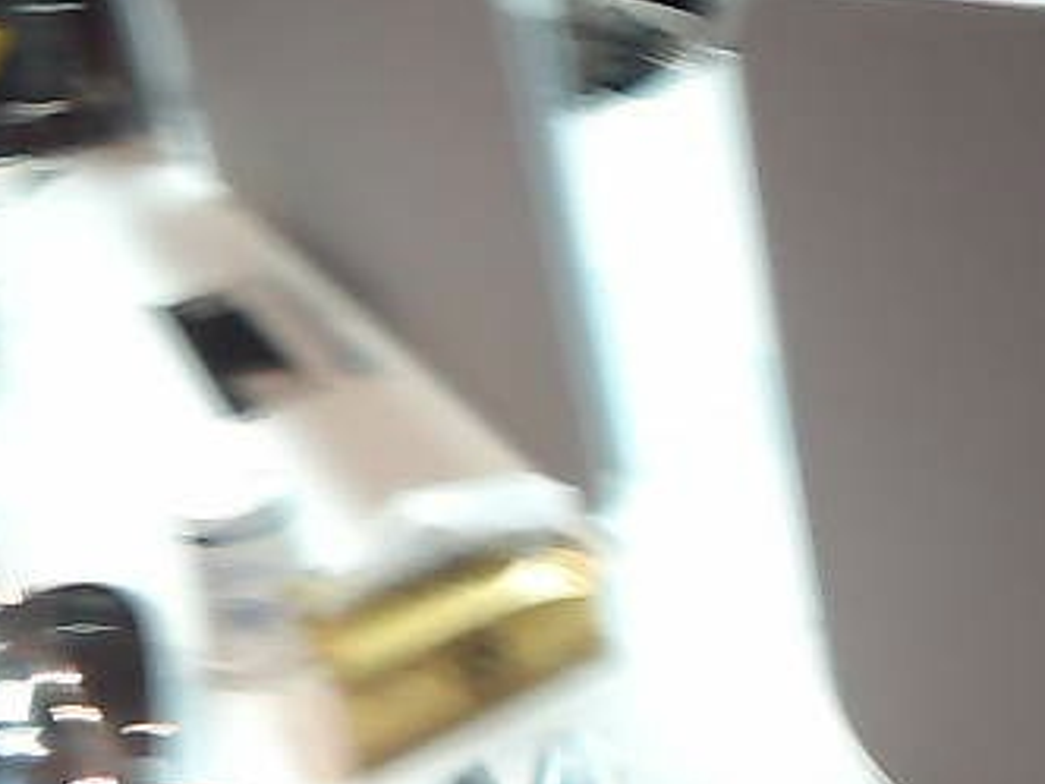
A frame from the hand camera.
viewer distance to the gold tissue box:
0.656 metres
grip width for the gold tissue box:
0.067 metres
the gold tissue box length estimate:
0.125 metres
